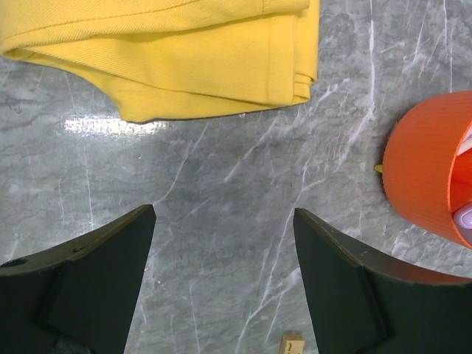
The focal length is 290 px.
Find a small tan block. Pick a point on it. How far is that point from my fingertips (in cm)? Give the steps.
Where the fingertips would meet: at (223, 213), depth ≈ 14.9 cm
Small tan block: at (297, 343), depth ≈ 31.0 cm
Ahead = object depth - fingertip depth = 31.0 - 14.9 = 16.1 cm
Right of the fingertips ≈ 7.4 cm
Down from the fingertips ≈ 16.0 cm
Straight-line distance = sqrt(ahead^2 + right^2 + down^2) = sqrt(16.1^2 + 7.4^2 + 16.0^2) = 23.9 cm
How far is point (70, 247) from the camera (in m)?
0.090
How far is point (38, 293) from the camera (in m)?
0.063
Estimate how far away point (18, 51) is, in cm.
21.3
